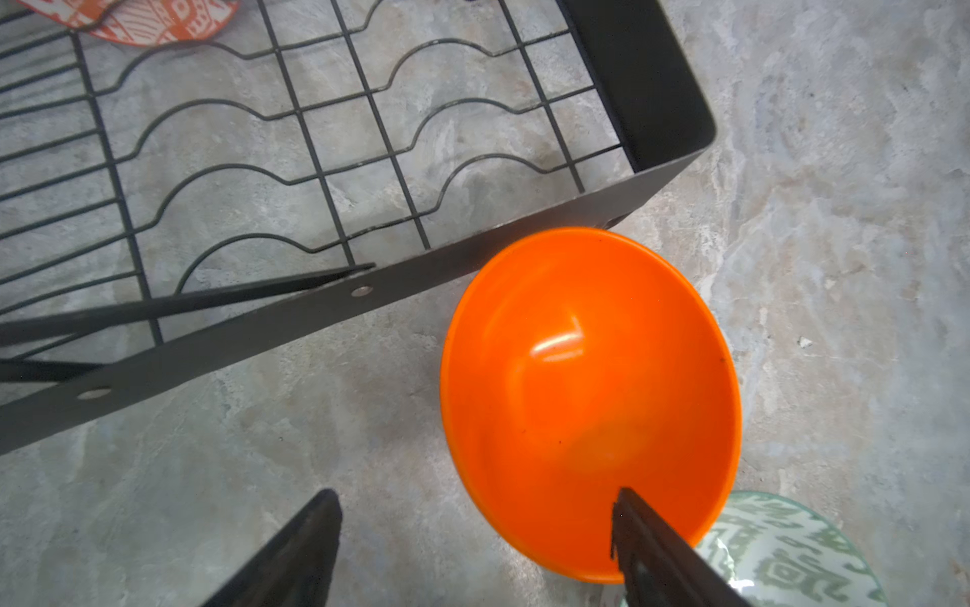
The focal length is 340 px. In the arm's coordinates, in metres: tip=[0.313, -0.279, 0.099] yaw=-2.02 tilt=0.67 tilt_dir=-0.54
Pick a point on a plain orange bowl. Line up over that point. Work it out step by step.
Plain orange bowl: pixel (591, 401)
Where the gripper would land: (471, 496)
Offset right in the image ≈ 0.057 m
Offset up in the image ≈ 0.024 m
Image right, in the arm's axes = (cos(yaw), sin(yaw)) = (cos(-2.02), sin(-2.02)) = (-0.434, -0.901)
Image up, in the arm's axes = (-sin(yaw), cos(yaw)) = (0.901, -0.434)
Move = offset right · image right + offset up · image up = 0.057 · (-0.434, -0.901) + 0.024 · (0.901, -0.434) = (-0.003, -0.062) m
New position = tip + move = (0.313, -0.279) + (-0.003, -0.062) = (0.310, -0.341) m
Distance to move = √((-0.003)² + (-0.062)²) = 0.062 m
Lined up before moving (within 0.02 m)? 0.062 ≥ 0.02, so no
